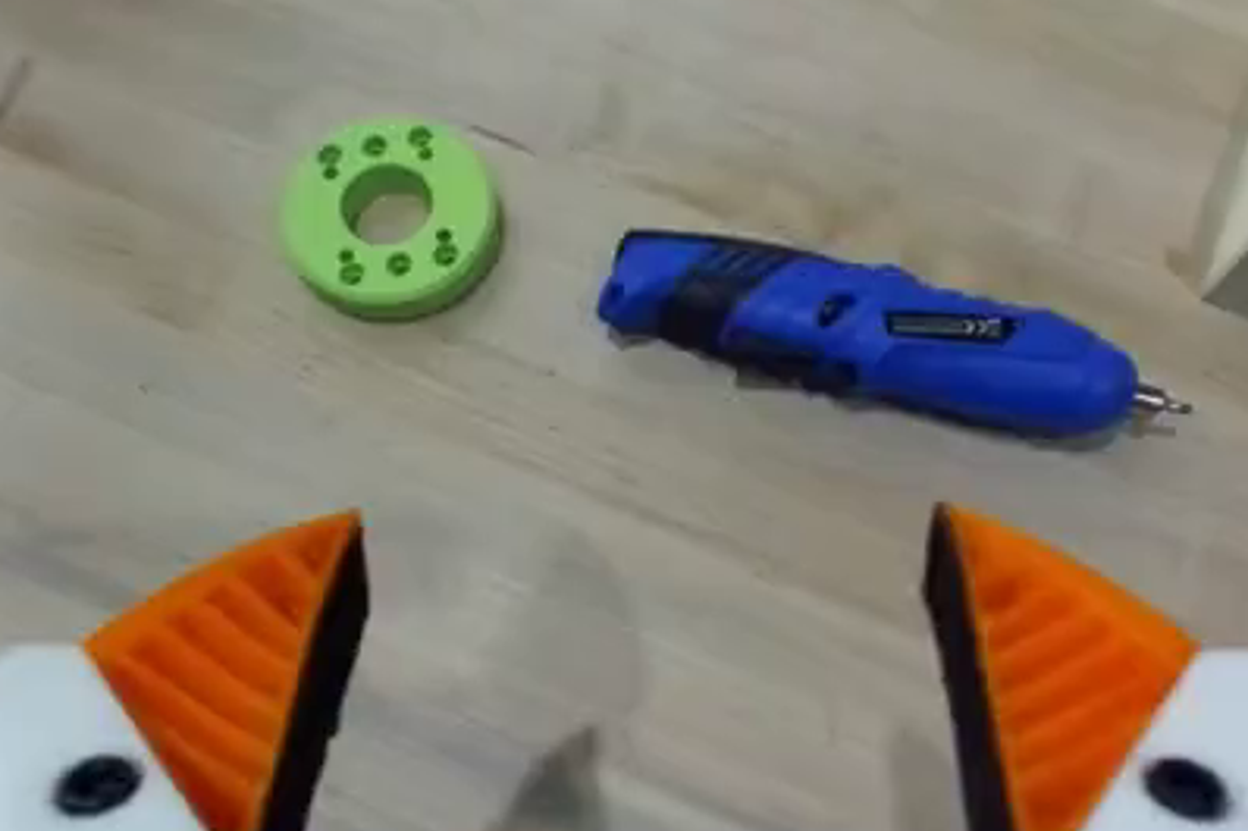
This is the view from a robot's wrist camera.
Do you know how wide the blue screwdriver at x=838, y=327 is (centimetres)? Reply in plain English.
The blue screwdriver at x=838, y=327 measures 5 centimetres across.
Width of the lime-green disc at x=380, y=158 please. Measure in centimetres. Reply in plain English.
In reality, the lime-green disc at x=380, y=158 is 9 centimetres wide.
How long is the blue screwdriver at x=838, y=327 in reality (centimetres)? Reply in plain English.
The longest side of the blue screwdriver at x=838, y=327 is approximately 23 centimetres.
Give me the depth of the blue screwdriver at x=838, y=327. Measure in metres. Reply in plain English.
The distance between the lens and the blue screwdriver at x=838, y=327 is 0.43 metres.
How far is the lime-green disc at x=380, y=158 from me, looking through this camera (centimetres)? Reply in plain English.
The distance between the lens and the lime-green disc at x=380, y=158 is 48 centimetres.
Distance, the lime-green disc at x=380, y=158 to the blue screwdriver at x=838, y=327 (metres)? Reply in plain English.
The estimated distance from the blue screwdriver at x=838, y=327 to the lime-green disc at x=380, y=158 is 0.20 metres.
